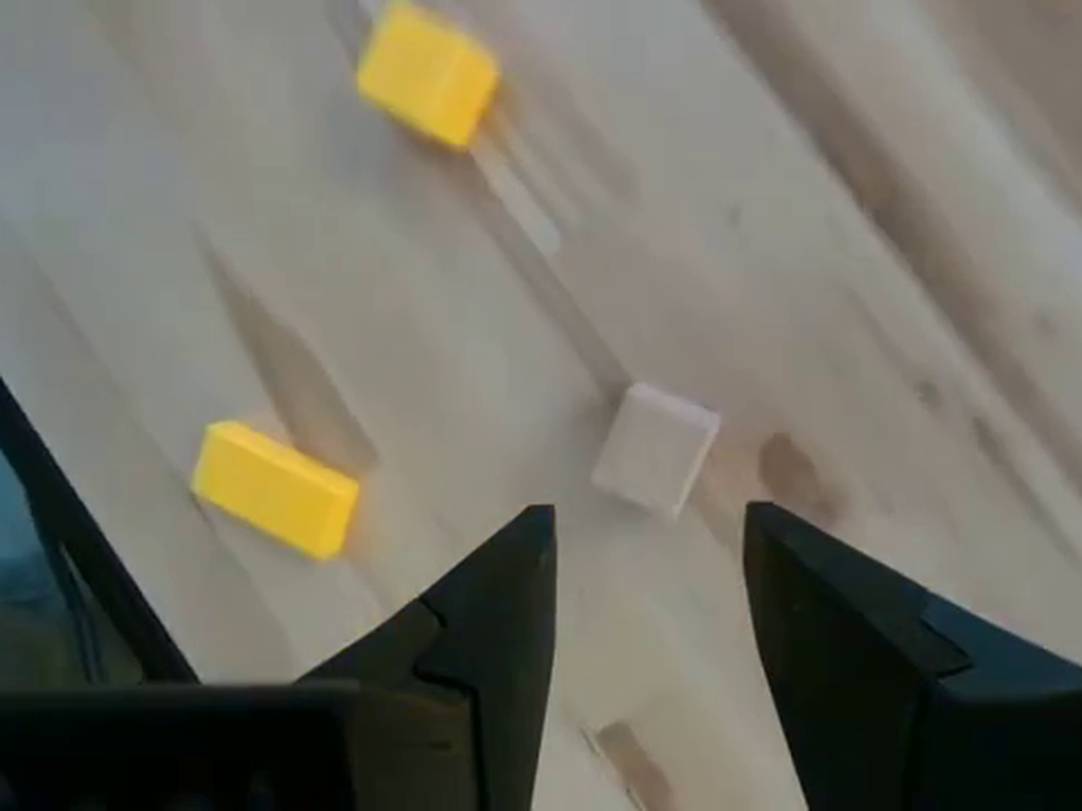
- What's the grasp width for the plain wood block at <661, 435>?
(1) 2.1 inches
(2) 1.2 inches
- (2) 1.2 inches
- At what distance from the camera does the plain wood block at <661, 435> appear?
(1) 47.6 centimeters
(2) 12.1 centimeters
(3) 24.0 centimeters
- (3) 24.0 centimeters
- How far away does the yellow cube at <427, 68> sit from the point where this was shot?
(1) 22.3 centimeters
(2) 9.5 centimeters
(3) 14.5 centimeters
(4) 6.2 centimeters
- (1) 22.3 centimeters
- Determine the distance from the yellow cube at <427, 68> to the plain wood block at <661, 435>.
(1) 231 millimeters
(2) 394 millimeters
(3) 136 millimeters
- (3) 136 millimeters
